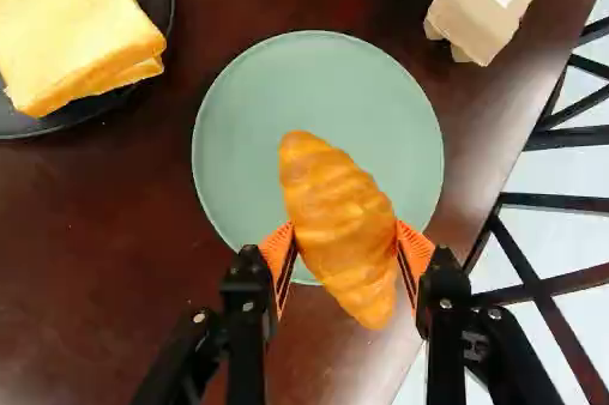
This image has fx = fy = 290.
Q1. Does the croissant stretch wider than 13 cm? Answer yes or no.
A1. no

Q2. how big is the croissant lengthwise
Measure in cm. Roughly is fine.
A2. 13 cm

